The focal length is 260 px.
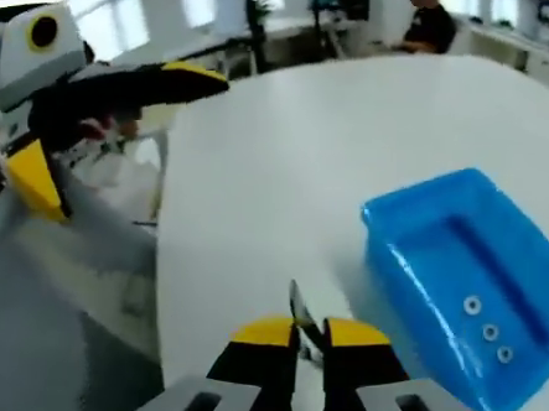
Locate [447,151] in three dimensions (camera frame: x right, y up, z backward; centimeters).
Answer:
(22.9, 7.0, -28.9)

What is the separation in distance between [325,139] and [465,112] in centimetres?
28.3

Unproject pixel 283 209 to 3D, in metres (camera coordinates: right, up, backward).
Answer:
(0.009, -0.005, -0.266)

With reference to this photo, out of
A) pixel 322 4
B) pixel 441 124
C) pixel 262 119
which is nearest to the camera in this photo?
pixel 441 124

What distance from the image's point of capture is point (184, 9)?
9.153ft

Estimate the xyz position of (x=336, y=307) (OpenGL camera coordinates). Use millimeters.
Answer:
(44, -77, -181)

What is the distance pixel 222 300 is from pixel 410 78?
0.604 m

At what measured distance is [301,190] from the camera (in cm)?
28.2

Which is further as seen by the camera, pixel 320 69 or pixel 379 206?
pixel 320 69

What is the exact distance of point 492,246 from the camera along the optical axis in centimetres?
16.8

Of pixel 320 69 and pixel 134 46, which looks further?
pixel 134 46

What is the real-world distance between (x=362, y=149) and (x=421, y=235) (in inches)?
6.09

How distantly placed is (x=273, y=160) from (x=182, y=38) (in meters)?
3.857

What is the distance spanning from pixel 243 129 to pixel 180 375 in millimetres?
361

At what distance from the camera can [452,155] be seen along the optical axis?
0.922ft

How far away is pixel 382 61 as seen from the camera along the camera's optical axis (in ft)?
2.098

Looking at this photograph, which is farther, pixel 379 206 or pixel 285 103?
pixel 285 103

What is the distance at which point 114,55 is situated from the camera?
2971mm

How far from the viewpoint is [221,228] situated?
0.261 m

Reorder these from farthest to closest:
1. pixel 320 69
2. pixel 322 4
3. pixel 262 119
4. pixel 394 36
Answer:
pixel 394 36 > pixel 322 4 > pixel 320 69 > pixel 262 119

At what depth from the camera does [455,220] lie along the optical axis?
204 mm

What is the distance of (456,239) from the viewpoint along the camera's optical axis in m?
0.193

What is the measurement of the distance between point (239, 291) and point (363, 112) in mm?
347
